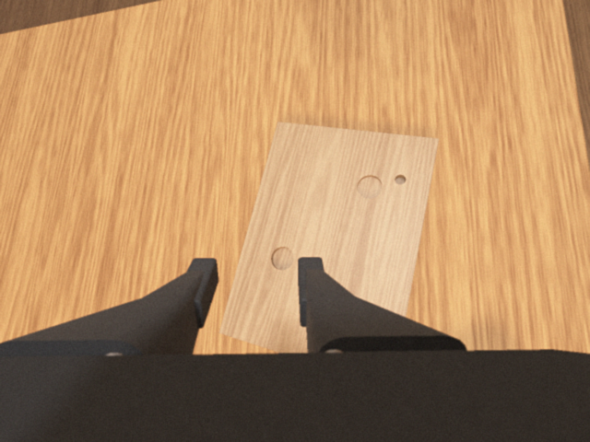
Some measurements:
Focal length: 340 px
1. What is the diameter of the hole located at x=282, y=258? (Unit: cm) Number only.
2.1
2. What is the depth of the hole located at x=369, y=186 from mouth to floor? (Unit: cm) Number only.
0.4
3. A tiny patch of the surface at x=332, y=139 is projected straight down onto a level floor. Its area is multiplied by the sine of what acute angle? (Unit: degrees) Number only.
90
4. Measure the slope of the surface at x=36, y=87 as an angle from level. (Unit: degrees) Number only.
0
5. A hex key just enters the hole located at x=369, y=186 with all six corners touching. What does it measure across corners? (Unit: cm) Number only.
2.2
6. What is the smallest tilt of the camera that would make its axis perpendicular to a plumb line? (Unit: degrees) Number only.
70
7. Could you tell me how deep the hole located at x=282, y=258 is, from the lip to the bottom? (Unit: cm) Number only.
0.6
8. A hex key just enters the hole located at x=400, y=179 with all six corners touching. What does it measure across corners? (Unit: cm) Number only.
0.9
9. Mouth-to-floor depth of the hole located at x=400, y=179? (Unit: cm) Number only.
0.7
